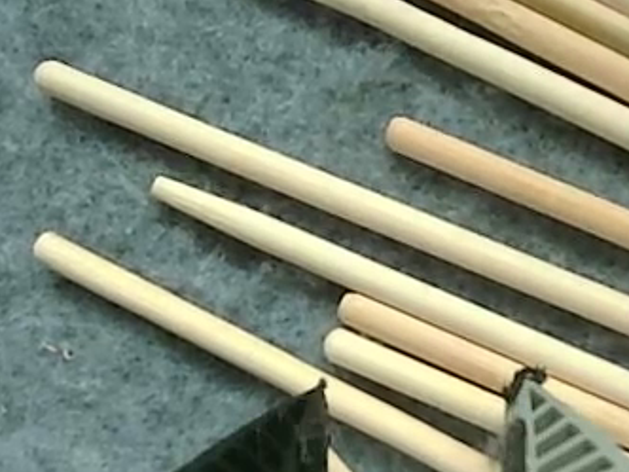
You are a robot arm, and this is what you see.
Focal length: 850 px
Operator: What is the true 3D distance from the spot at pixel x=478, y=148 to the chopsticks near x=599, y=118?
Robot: 19 mm
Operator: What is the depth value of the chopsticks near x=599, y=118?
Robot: 132 mm
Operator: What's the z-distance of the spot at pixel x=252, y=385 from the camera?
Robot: 142 mm
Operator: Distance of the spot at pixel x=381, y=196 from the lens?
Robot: 139 mm
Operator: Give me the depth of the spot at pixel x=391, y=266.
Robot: 140 mm
